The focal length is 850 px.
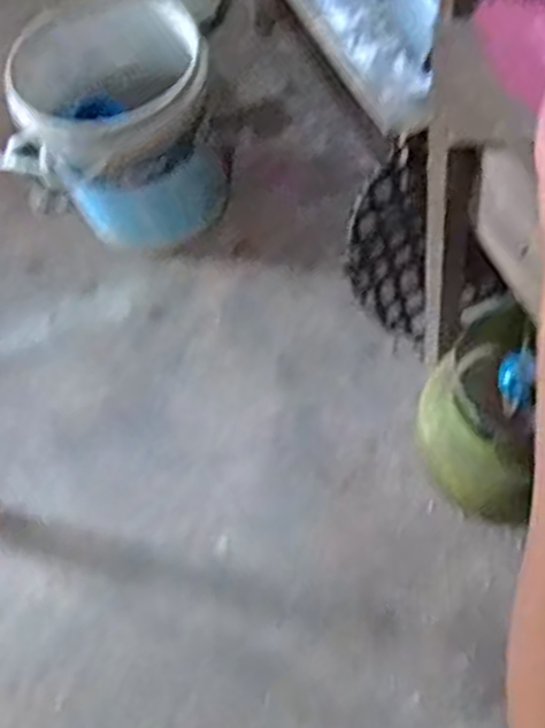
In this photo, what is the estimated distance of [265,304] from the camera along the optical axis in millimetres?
1519

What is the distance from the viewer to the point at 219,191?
1.574 meters

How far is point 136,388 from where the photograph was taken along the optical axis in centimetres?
148.4

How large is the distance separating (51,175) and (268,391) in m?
0.531

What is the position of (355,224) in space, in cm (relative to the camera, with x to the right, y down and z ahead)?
(12.8, -21.3, 128.6)

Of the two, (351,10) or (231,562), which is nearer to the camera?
(351,10)

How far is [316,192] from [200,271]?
26.4 centimetres

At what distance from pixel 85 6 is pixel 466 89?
92.1 centimetres

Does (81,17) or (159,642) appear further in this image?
(81,17)

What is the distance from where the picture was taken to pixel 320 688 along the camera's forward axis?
1.234m

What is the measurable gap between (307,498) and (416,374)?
264 millimetres

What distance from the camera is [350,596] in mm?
1289

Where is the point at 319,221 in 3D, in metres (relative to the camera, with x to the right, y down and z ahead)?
(0.087, -0.265, 1.567)

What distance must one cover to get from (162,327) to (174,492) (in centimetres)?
29.6

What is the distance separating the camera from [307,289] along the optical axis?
4.974 feet

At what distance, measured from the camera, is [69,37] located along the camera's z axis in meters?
1.436

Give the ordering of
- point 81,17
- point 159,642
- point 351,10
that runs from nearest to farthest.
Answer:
point 351,10 → point 159,642 → point 81,17

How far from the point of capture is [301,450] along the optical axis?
4.601ft

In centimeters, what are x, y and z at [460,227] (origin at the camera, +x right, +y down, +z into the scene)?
(22.5, -16.3, 99.6)

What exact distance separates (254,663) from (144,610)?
188mm

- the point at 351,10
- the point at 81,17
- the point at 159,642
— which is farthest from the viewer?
the point at 81,17

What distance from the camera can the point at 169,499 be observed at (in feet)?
4.562
